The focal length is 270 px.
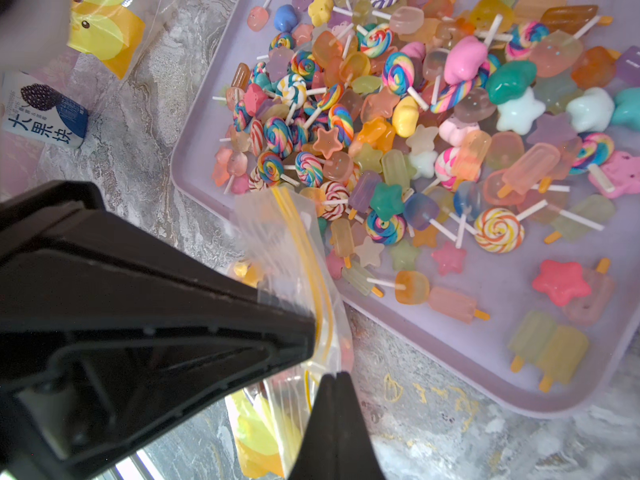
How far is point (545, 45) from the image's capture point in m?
0.141

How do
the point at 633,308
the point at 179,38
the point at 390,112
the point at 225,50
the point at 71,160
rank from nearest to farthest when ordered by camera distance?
1. the point at 633,308
2. the point at 390,112
3. the point at 225,50
4. the point at 179,38
5. the point at 71,160

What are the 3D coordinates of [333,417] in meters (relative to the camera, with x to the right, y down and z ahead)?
(0.004, 0.045, 0.074)

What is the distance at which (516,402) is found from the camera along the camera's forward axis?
0.480ft

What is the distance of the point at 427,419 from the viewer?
0.567 ft

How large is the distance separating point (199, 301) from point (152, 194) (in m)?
0.311

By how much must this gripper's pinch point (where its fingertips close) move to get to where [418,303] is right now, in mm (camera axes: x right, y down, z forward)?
(60, -10, 78)

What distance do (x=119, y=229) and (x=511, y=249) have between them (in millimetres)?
190

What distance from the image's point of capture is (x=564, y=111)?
14.5 cm

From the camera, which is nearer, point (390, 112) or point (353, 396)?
point (353, 396)

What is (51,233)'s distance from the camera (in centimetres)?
7.7

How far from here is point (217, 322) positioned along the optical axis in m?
0.079

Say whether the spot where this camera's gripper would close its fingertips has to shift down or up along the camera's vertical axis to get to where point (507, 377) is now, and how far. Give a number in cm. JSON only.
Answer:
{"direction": "down", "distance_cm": 2.6}

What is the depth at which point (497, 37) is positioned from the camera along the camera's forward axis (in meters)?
0.150

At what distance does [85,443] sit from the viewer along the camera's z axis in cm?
8.1

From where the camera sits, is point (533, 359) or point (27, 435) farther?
point (533, 359)

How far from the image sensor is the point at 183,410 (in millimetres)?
93

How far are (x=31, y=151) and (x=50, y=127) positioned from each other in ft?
0.594

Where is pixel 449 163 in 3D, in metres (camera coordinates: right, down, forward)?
(0.086, -0.047, 0.174)

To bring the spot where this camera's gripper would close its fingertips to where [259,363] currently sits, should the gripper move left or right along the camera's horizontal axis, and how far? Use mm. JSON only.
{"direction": "left", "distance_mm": 25}

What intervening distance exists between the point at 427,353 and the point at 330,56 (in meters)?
0.214

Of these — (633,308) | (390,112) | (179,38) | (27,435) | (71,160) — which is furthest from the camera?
(71,160)

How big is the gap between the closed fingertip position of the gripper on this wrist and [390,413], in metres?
0.114

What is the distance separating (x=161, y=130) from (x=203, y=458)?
33.5 cm

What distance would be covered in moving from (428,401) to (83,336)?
0.599ft

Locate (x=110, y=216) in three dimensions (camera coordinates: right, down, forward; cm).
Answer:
(-6.8, -0.7, 9.0)
